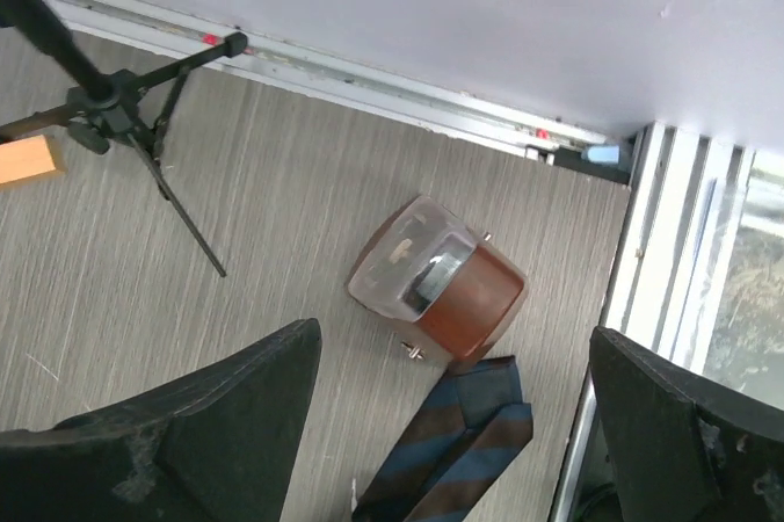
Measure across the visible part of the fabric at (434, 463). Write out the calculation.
Actual size ≈ 7.4 cm
Opposite edges: (400, 437), (479, 498)
Size in pixels = √((479 - 400)² + (498 - 437)²) = 100 px
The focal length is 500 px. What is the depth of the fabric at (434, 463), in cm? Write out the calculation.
Distance from the camera = focal length × actual size / size in pixels = 500 × 7.4 / 100 = 37.0 cm
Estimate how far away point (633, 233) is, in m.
0.399
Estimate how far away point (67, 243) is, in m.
0.353
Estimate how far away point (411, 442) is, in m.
0.377
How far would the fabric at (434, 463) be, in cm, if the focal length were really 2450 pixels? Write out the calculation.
Distance from the camera = focal length × actual size / size in pixels = 2450 × 7.4 / 100 = 181.3 cm
